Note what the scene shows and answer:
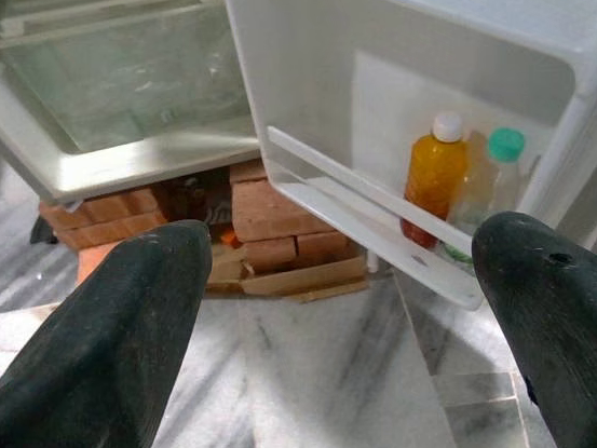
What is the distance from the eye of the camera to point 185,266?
0.085m

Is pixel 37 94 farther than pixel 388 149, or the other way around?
pixel 37 94

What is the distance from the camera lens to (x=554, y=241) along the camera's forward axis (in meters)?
0.078

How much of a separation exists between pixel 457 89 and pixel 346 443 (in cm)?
58.5

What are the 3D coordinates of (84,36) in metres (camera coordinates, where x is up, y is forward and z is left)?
(0.275, 0.642, 0.312)

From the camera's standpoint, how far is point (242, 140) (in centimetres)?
78.8

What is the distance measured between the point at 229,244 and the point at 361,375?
37.9 centimetres

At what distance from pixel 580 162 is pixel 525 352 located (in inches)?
10.82

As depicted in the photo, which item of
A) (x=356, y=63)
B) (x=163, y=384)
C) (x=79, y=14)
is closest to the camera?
(x=163, y=384)

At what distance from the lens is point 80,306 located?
6.4 cm

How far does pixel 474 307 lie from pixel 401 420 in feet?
1.101

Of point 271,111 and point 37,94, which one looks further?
point 37,94

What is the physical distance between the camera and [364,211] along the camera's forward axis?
566mm

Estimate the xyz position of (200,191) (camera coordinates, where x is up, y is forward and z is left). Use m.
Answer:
(0.072, 0.971, 0.216)

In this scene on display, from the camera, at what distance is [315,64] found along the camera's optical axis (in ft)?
1.717

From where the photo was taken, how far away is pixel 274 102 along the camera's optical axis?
0.539 meters

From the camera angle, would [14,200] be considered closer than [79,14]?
No

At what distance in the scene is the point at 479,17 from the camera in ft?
0.918

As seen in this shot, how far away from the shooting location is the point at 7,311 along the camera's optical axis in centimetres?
92.9

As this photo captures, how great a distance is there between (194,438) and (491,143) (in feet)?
2.202

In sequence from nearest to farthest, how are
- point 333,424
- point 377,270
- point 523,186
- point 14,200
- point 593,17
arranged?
1. point 593,17
2. point 523,186
3. point 333,424
4. point 377,270
5. point 14,200

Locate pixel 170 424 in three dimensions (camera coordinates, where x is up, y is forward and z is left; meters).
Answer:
(-0.349, 0.766, 0.223)

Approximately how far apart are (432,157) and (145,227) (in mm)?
642
